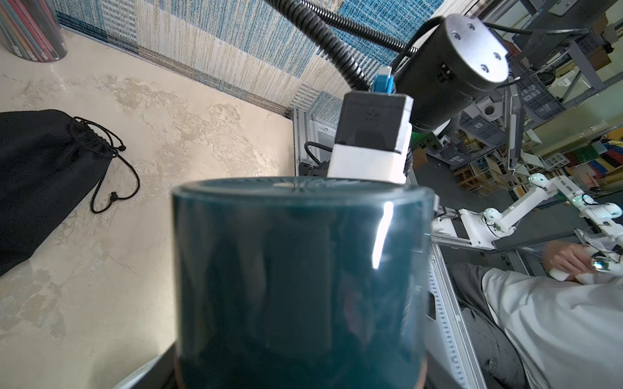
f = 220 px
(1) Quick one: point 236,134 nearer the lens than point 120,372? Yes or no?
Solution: no
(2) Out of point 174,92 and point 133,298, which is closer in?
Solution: point 133,298
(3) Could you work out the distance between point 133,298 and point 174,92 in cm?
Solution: 43.0
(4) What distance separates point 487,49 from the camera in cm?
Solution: 15.4
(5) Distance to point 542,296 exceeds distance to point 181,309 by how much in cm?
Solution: 64.7
